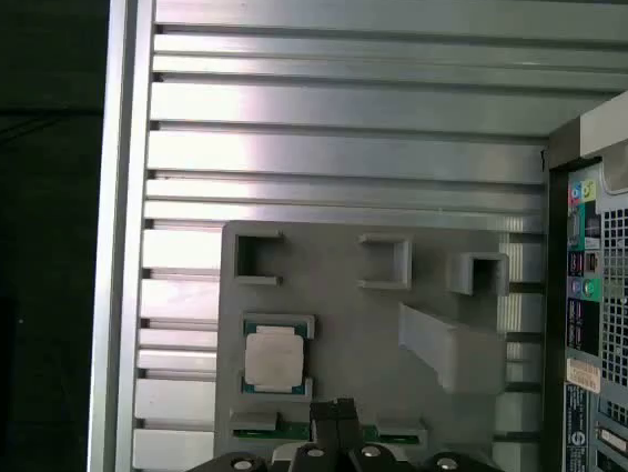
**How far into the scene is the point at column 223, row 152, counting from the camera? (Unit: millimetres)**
355

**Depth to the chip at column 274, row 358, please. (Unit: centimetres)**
32.5

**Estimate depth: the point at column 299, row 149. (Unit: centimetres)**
35.6

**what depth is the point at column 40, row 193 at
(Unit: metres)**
1.193

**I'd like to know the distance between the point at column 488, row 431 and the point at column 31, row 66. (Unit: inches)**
55.4

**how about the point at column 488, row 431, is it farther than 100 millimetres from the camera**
yes

